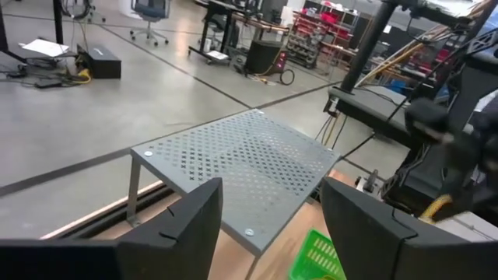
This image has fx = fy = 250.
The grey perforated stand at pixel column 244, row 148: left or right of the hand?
left

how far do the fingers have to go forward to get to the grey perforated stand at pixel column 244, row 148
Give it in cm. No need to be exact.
28 centimetres

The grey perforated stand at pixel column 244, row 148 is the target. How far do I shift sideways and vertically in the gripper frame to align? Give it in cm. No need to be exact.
left: 2 centimetres / down: 9 centimetres

